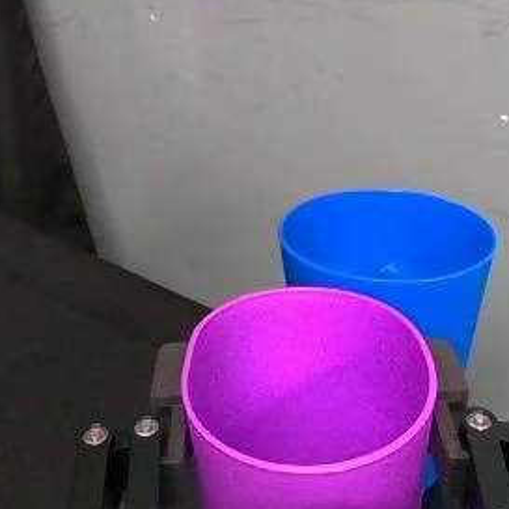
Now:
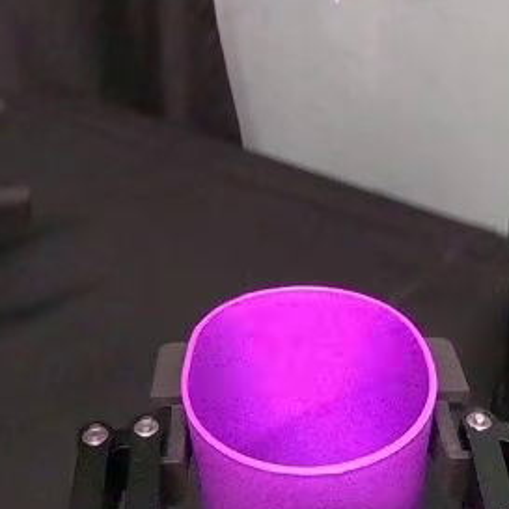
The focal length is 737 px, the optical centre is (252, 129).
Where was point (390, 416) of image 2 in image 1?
moved
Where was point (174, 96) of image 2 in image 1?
out of view
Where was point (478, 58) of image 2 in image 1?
[300, 88]
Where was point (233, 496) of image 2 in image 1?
on the gripper
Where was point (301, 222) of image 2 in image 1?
[68, 346]
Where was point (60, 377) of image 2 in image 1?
out of view
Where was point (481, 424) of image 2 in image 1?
on the gripper
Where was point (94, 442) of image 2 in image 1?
on the gripper
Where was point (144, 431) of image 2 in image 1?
on the gripper
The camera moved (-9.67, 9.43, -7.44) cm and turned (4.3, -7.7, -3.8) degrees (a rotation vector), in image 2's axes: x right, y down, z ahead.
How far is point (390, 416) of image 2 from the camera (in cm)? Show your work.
Same point in image 1: it moved, so can't triangulate
Depth by eye ≈ 16.2 cm
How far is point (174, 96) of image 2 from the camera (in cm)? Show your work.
Same point in image 1: out of view, so can't triangulate
Depth by eye ≈ 102.8 cm
